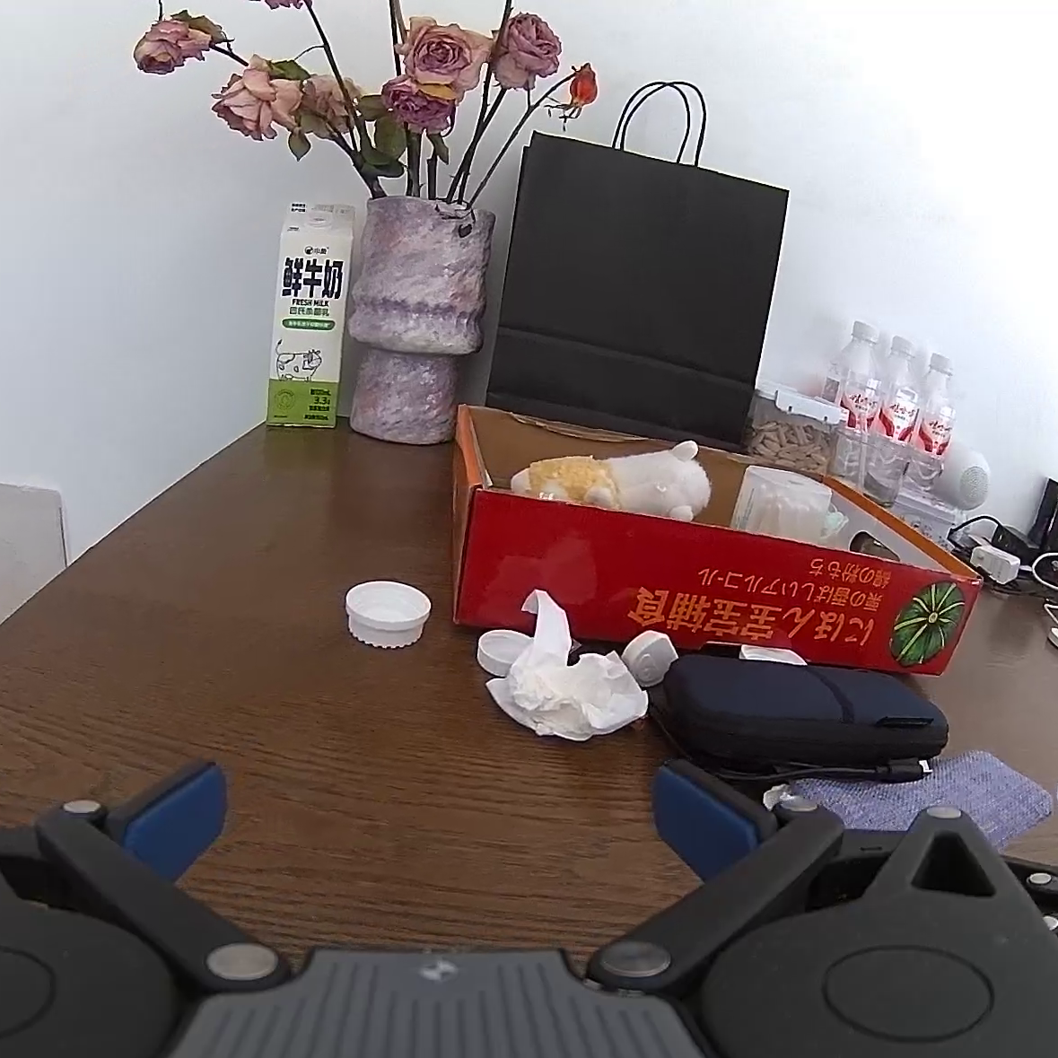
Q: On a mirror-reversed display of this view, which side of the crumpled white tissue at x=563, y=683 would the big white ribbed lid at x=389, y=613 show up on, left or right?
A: Right.
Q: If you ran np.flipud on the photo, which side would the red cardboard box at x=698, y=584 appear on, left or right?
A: Right.
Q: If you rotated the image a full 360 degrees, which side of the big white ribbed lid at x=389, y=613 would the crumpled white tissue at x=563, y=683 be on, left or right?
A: Right.
